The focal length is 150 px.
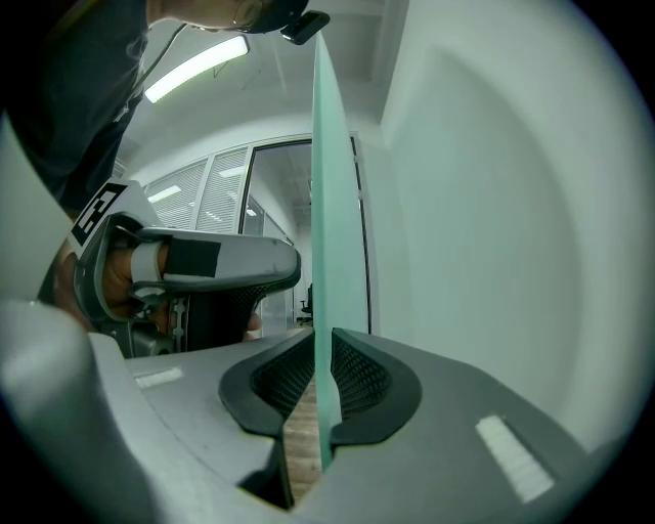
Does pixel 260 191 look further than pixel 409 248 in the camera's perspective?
Yes

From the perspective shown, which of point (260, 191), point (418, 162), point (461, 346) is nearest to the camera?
point (461, 346)

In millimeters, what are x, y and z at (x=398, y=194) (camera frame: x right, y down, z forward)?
(450, -381, 901)

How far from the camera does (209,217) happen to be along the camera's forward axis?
0.952 m

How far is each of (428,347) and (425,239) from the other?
0.530m

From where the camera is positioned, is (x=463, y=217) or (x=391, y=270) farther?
(x=391, y=270)

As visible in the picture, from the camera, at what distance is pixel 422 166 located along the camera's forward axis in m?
0.656

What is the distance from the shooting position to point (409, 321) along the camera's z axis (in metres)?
0.753

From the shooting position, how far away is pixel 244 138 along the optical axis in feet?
3.528

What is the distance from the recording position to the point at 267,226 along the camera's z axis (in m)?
2.280

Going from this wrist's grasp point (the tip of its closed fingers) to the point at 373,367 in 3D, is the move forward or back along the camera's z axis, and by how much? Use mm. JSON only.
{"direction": "back", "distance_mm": 43}

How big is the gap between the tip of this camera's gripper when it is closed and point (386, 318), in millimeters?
792

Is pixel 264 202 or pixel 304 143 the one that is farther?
pixel 264 202

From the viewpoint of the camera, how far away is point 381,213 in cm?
88.1

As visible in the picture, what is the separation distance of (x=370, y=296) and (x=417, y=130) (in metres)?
0.947

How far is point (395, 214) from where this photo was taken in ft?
2.873

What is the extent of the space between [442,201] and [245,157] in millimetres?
1377

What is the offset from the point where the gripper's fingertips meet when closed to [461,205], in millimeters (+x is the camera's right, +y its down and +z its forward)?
(503, -238, 351)

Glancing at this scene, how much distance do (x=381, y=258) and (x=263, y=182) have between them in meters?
2.058

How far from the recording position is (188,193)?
101.1cm

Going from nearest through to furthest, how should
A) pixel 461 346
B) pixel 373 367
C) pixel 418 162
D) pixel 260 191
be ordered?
1. pixel 373 367
2. pixel 461 346
3. pixel 418 162
4. pixel 260 191

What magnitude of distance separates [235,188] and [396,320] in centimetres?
135.9

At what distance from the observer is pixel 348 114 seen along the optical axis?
108.0 cm

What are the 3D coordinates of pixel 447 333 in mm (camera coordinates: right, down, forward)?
(495, 325, 505)

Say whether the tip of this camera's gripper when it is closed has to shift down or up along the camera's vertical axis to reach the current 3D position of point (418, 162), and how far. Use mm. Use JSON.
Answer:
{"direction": "up", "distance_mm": 547}

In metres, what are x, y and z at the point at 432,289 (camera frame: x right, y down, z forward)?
(0.486, 0.161, 0.632)

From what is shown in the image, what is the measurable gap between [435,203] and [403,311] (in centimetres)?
57.4
